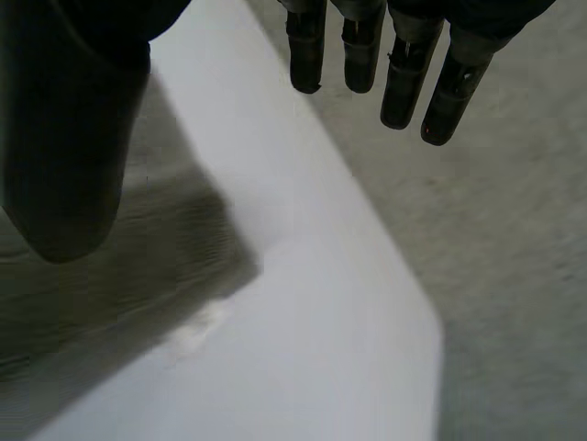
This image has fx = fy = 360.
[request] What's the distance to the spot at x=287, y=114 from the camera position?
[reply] The spot at x=287, y=114 has a depth from the camera of 556 mm.
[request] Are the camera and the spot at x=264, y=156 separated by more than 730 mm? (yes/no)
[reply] No
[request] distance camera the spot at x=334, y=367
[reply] Seen from the camera, the spot at x=334, y=367 lies at a depth of 332 mm.
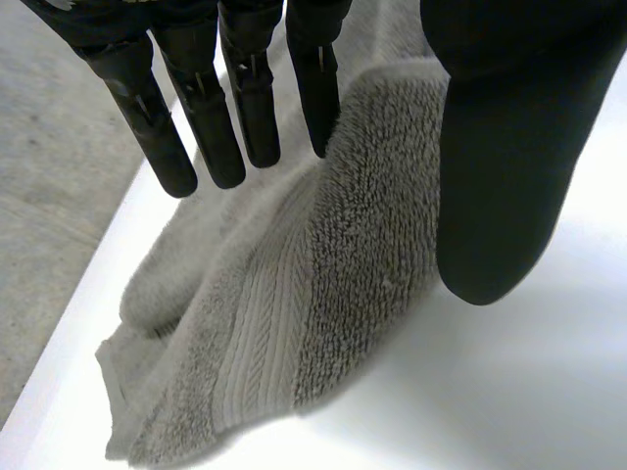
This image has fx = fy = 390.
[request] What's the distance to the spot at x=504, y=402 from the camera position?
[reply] The spot at x=504, y=402 has a depth from the camera of 145 mm.
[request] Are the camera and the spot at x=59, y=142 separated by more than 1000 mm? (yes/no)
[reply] No
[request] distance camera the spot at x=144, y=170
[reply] Seen from the camera, the spot at x=144, y=170 lies at a depth of 673 mm.
